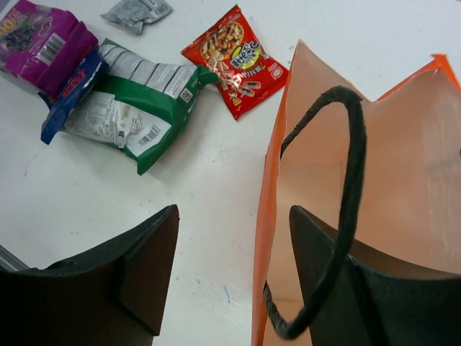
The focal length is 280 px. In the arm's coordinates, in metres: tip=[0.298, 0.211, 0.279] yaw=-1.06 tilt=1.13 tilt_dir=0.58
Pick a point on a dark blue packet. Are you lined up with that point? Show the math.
Dark blue packet: pixel (94, 68)
Spot straight below the gripper: (261, 235)
Gap right in the image ≈ -0.225 m
Gap up in the image ≈ 0.223 m
Image right, in the arm's axes = (cos(yaw), sin(yaw)) = (cos(-1.06), sin(-1.06)) = (0.489, -0.872)
Image up, in the arm's axes = (-sin(yaw), cos(yaw)) = (0.872, 0.489)
Move = gap right * image right + gap up * image up = -0.225 * (0.489, -0.872) + 0.223 * (0.872, 0.489) = (0.084, 0.305) m
Goal = tip + move = (0.298, 0.211) + (0.084, 0.305) = (0.382, 0.516) m
Distance to move = sqrt(0.084^2 + 0.305^2) = 0.316 m
Lined up (within 0.02 m)? 0.316 >= 0.02, so no
